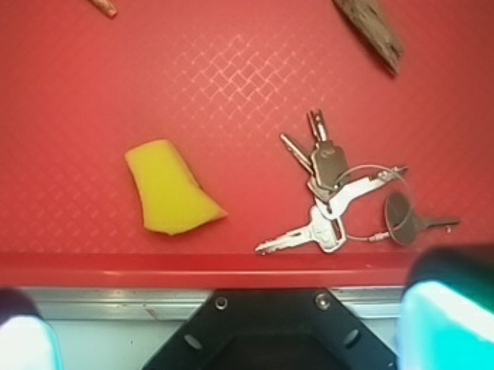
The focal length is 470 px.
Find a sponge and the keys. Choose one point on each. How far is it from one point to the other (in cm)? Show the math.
Sponge: at (170, 187), depth ≈ 25.9 cm
Keys: at (350, 208), depth ≈ 28.7 cm
Gap across the image ≈ 10.8 cm
Depth gap = 28.7 − 25.9 = 2.8 cm
Total distance = √(gap across the image² + depth gap²) = √(10.8² + 2.8²) = 11.2 cm
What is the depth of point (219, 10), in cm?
30.1
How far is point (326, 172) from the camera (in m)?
0.28
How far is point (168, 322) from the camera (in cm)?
28.2
